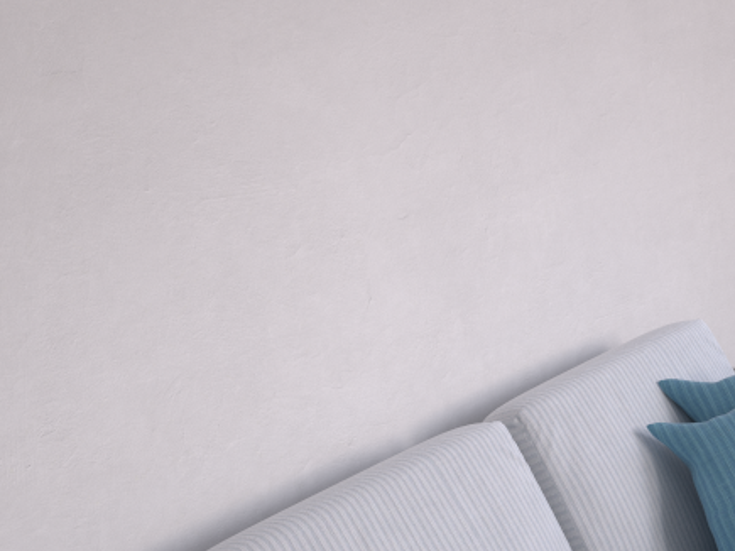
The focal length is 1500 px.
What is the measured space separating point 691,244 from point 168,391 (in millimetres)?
1502

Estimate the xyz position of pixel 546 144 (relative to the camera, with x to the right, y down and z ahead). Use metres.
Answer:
(0.32, -0.23, 2.69)

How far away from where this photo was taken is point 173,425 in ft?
6.42

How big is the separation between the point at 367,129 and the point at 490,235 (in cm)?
36

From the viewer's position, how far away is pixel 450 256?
8.04 ft

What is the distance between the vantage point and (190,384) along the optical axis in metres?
1.98

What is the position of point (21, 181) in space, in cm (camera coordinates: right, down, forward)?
(-41, -11, 178)

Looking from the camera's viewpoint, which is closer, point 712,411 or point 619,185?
point 712,411

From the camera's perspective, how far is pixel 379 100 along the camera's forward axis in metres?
2.32

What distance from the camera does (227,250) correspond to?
6.72 ft

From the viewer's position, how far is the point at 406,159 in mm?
2367

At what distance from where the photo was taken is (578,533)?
225 centimetres

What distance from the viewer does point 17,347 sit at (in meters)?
1.77

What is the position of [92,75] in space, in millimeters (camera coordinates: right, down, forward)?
(-343, -249, 1874)

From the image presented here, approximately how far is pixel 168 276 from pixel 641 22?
1.38 metres

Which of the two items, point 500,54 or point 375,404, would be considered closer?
point 375,404

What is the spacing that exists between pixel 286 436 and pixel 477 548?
1.03ft

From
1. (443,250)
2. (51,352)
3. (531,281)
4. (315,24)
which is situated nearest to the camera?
(51,352)

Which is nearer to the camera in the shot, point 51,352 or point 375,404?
point 51,352

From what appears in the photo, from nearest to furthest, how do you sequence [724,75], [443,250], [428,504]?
1. [428,504]
2. [443,250]
3. [724,75]

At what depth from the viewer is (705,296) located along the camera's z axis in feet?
10.3

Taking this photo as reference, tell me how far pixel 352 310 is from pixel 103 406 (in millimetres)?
504

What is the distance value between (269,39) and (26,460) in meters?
0.71
